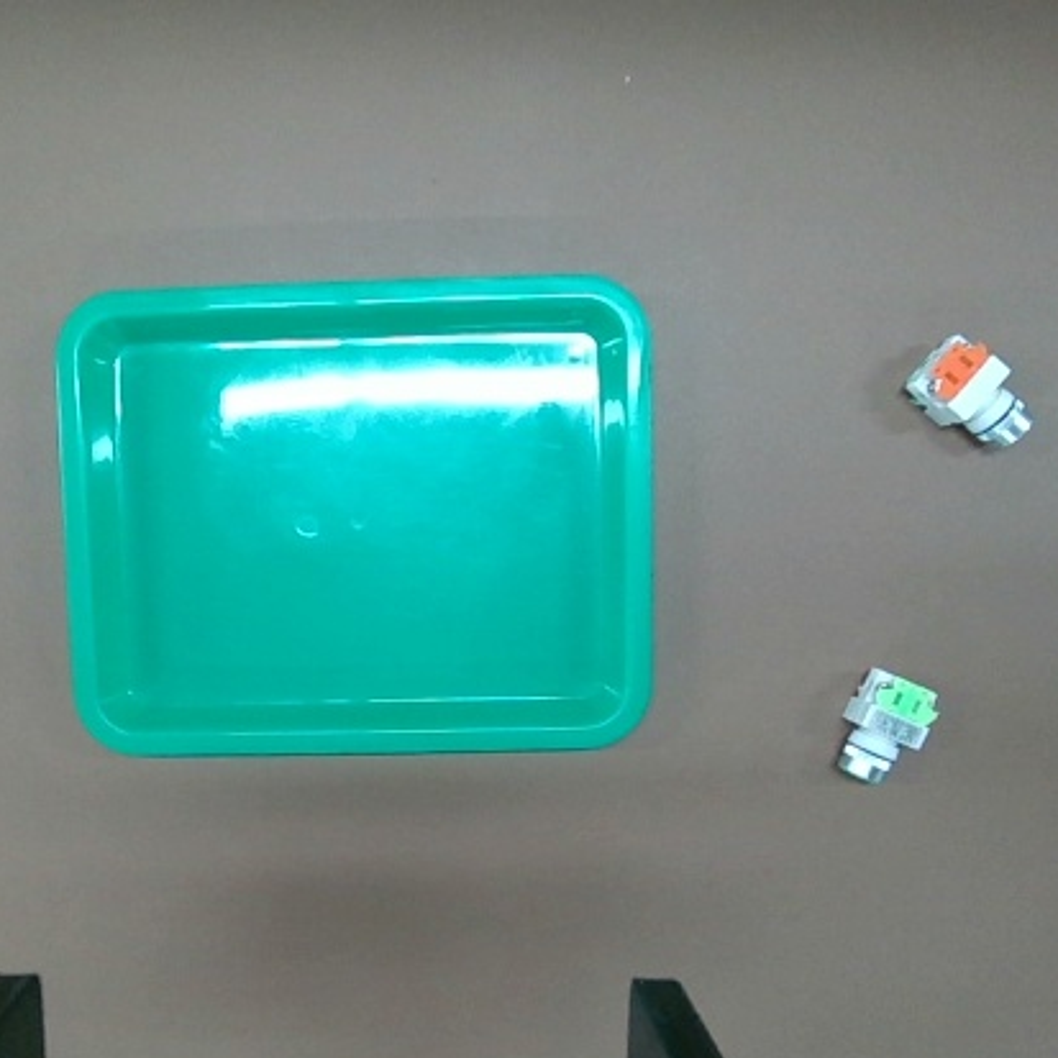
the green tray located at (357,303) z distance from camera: 55.0 cm
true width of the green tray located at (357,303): 32.9 cm
